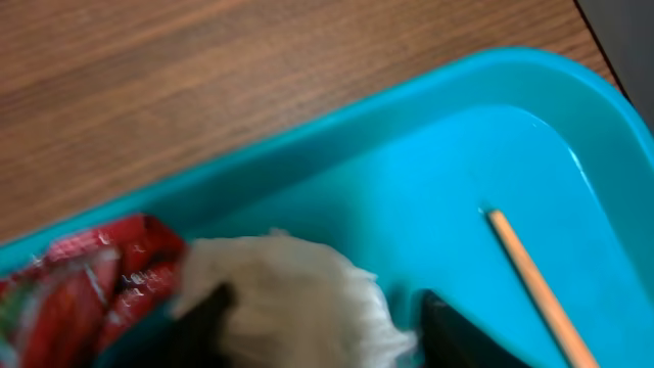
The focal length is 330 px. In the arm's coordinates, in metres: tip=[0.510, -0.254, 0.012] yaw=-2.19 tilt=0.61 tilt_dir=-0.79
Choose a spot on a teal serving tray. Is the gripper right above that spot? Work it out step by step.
Teal serving tray: pixel (507, 133)
Where the gripper would land: (324, 302)
Offset right in the picture ≈ 0.070 m
Offset up in the picture ≈ 0.057 m
Picture right, in the arm's axes = (cos(yaw), sin(yaw)) = (cos(-2.19), sin(-2.19)) = (-0.580, -0.814)
Picture up, in the arm's axes = (-sin(yaw), cos(yaw)) = (0.814, -0.580)
Move = offset right * picture right + offset up * picture up = 0.070 * (-0.580, -0.814) + 0.057 * (0.814, -0.580) = (0.006, -0.090) m
Goal = tip + move = (0.510, -0.254) + (0.006, -0.090) = (0.516, -0.344) m
Distance to move = sqrt(0.006^2 + (-0.090)^2) = 0.090 m
Lined up (within 0.02 m)? 0.090 >= 0.02, so no
